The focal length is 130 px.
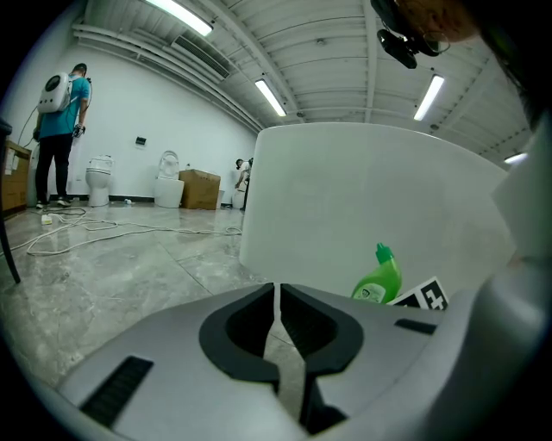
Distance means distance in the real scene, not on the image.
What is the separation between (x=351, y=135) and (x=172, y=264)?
0.752 metres

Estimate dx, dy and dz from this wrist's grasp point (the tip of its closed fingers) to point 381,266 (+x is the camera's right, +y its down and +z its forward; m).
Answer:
(0.182, 0.030, 0.079)

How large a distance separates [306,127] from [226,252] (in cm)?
64.6

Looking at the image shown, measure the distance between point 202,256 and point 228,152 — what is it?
3.507 metres

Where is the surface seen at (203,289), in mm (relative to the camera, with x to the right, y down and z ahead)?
(-213, 207, 330)

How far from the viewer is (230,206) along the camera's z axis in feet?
12.188

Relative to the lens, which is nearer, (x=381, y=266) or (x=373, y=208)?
(x=381, y=266)

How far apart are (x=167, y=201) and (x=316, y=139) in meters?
2.230

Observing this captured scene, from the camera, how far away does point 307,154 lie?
0.385 meters

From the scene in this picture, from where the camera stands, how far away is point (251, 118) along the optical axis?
3.048 metres

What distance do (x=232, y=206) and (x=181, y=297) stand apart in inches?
144.70

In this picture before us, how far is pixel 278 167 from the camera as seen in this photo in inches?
17.11

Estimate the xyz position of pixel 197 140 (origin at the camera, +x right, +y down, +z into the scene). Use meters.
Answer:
(-1.756, -1.785, 2.407)

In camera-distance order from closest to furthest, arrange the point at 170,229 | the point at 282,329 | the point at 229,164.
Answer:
1. the point at 282,329
2. the point at 170,229
3. the point at 229,164

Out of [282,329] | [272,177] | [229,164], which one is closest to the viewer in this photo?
[282,329]

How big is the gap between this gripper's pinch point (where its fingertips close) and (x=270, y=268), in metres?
0.368

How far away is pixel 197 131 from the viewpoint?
234.7cm

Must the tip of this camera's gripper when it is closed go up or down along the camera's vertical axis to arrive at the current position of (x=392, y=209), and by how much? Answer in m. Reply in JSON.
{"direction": "up", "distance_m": 0.081}

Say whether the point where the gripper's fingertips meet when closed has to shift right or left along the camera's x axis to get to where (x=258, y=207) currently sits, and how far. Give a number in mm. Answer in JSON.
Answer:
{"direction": "left", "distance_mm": 71}

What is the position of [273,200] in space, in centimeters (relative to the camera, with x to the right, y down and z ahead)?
(-0.5, -6.9, 44.6)

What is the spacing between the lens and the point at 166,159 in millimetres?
1773

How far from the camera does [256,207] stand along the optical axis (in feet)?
1.579

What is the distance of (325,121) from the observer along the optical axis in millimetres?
3089

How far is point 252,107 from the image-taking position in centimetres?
292.5

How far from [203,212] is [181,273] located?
1735 mm

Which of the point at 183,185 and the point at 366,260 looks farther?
the point at 183,185

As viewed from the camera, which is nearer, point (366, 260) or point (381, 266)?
point (381, 266)
